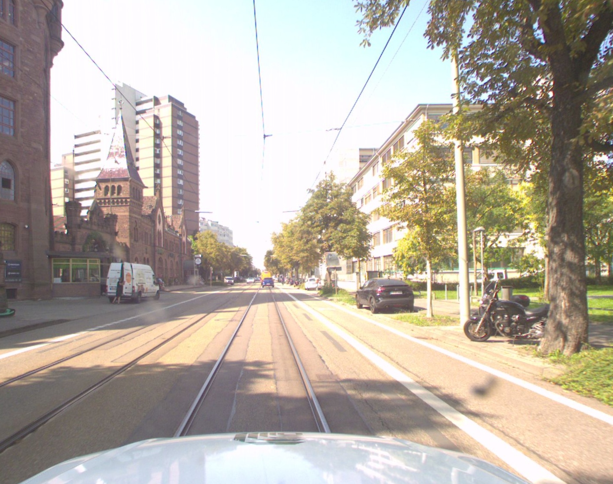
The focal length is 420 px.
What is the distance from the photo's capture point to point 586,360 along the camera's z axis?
6.46 m

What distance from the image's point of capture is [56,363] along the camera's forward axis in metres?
7.16

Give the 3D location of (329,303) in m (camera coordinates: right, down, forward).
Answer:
(1.23, 3.68, 25.09)

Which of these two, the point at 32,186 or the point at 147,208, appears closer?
the point at 32,186

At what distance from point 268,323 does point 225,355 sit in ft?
19.0

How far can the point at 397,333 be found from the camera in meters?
12.1

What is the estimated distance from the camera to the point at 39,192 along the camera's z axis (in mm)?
25412

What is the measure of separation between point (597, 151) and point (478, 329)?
178 inches

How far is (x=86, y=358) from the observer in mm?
7738

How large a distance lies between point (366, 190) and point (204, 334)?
229 feet

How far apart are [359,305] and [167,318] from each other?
9619mm

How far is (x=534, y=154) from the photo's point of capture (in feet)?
31.6

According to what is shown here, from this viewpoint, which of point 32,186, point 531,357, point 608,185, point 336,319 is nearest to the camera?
point 531,357

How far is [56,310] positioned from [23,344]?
12267mm

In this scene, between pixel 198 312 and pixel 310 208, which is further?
pixel 310 208

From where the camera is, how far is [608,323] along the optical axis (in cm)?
1273

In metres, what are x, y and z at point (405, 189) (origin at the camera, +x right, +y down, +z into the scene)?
(3.44, -1.80, 15.68)

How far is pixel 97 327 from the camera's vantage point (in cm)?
1307

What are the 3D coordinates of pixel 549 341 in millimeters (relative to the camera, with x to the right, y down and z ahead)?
(4461, 1858, 8234)

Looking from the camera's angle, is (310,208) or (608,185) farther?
(310,208)

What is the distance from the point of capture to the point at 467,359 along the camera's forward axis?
8553 millimetres

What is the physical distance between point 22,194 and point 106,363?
74.5ft

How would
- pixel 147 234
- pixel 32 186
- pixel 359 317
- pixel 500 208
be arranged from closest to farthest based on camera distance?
1. pixel 359 317
2. pixel 32 186
3. pixel 500 208
4. pixel 147 234
